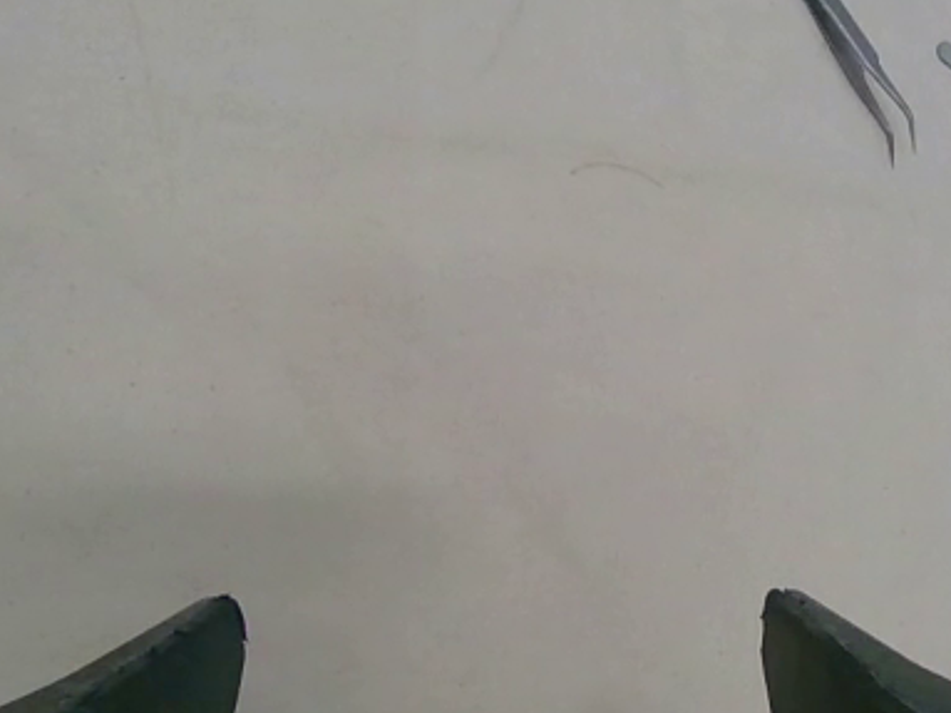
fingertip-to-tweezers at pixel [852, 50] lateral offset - 4.7 in right
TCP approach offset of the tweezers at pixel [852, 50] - 10.6 in
